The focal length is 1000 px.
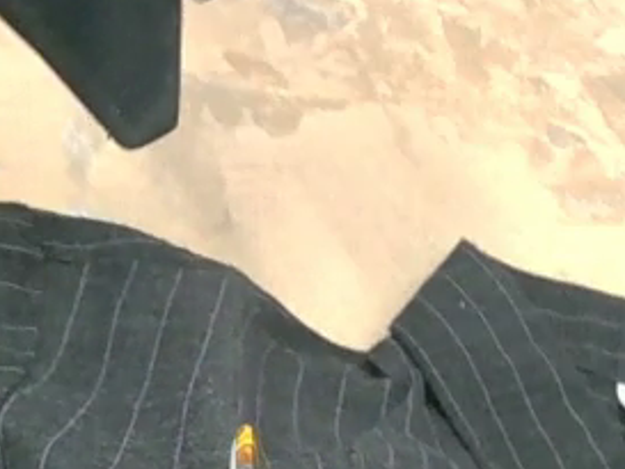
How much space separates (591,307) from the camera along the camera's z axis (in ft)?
1.075

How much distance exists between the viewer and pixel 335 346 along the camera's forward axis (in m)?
0.291

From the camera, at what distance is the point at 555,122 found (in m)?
0.387

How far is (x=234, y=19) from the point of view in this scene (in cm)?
40.4

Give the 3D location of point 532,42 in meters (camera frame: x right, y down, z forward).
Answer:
(0.088, -0.076, 0.415)

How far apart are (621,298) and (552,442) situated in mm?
72

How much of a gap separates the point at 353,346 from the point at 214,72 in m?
0.131

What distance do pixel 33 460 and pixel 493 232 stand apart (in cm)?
20.4

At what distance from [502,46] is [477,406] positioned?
181mm

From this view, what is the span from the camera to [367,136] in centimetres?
37.2

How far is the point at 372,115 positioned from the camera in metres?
0.378

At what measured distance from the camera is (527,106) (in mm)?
391

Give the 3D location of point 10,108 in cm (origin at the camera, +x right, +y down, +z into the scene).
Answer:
(-11.0, -4.5, 36.1)

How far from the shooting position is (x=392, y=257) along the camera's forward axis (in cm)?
33.7

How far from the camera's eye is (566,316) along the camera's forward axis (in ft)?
1.056

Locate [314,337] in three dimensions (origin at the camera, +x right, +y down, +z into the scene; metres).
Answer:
(0.000, 0.030, 0.284)

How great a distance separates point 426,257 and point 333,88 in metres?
0.084
